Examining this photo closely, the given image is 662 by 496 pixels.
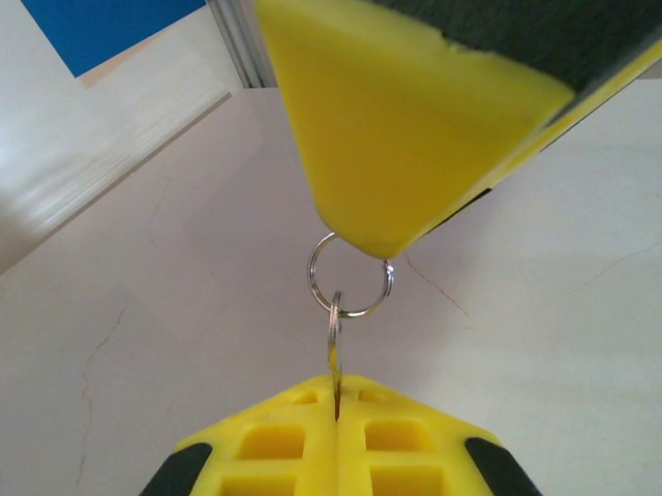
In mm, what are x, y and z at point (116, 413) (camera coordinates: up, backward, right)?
(-115, -278, -148)

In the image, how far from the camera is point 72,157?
1.673 ft

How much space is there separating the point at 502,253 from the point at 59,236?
48.9cm

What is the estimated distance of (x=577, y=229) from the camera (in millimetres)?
284

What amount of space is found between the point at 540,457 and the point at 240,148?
0.460 m

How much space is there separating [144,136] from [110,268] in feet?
0.841

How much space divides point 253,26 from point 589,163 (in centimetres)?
55.0

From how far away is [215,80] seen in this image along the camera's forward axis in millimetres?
669

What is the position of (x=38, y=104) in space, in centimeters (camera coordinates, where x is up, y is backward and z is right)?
(16.7, -47.2, -34.4)

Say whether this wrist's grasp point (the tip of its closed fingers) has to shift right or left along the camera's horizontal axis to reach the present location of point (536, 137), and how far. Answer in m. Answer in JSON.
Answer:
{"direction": "right", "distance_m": 0.017}

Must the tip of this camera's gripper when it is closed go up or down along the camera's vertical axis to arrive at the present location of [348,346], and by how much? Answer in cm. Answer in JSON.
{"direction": "down", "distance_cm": 3.0}

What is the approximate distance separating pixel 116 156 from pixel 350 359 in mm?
469

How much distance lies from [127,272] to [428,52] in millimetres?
417

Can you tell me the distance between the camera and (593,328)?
231 millimetres

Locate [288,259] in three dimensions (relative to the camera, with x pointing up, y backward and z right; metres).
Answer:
(-0.011, -0.345, -0.037)

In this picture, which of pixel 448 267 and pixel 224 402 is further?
pixel 448 267

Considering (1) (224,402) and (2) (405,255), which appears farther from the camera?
(2) (405,255)

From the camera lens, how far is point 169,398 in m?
0.275

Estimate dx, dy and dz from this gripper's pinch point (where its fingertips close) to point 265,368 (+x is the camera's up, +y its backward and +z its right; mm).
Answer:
(-46, -178, -46)

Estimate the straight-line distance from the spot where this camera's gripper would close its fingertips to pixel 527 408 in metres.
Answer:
0.161

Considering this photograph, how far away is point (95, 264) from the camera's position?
419mm

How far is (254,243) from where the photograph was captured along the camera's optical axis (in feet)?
1.226

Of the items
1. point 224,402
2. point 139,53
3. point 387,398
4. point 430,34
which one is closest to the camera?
point 430,34

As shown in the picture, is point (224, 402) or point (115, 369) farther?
point (115, 369)

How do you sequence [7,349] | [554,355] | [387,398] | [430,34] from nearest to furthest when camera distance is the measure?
[430,34] → [387,398] → [554,355] → [7,349]

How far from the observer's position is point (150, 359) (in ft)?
1.002

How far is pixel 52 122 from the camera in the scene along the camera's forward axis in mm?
486
